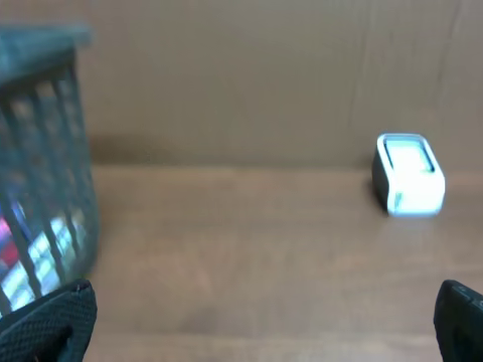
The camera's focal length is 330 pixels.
Tell me whether the grey basket @ x=18, y=225 is left or right of the end effector.

left

Forward distance along the gripper's pointing direction, fingertips to the grey basket @ x=18, y=225?

6.1 in

